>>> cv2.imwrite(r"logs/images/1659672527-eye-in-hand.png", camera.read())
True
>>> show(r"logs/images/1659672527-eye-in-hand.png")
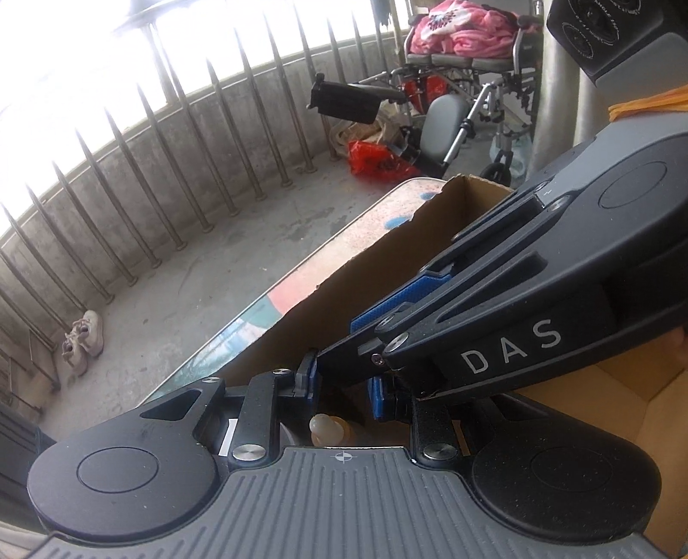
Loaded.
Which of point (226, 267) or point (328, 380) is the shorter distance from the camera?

point (328, 380)

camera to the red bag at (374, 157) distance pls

116.8 centimeters

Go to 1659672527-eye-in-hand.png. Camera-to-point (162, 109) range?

95.4 centimeters

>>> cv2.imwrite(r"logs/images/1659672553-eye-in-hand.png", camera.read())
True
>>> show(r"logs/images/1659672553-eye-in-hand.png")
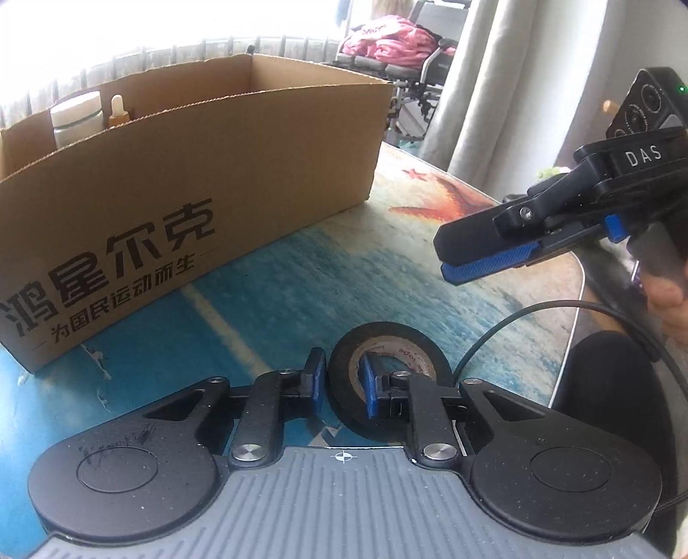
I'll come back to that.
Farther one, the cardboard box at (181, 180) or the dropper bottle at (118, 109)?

the dropper bottle

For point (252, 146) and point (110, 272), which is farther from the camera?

point (252, 146)

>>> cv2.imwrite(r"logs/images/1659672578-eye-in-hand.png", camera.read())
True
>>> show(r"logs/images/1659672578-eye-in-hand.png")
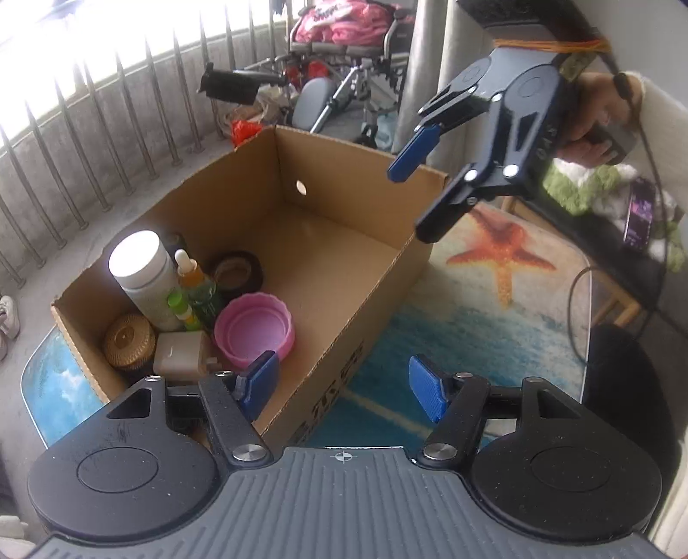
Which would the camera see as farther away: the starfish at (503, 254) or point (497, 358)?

the starfish at (503, 254)

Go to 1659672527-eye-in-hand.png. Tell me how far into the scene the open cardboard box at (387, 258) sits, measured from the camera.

18.8 centimeters

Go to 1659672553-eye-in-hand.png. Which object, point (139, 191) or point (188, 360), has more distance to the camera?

point (188, 360)

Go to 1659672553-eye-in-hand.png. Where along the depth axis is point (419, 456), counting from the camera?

6.2 centimeters

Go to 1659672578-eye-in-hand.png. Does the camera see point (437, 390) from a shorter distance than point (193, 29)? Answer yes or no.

yes

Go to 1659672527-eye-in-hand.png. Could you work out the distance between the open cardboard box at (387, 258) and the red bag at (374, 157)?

108.8 centimeters

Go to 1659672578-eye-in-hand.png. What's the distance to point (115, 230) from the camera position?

106.3 centimeters

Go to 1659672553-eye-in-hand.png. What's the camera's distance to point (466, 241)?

13.0 centimeters

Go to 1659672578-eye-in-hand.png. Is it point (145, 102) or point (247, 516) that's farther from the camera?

point (145, 102)

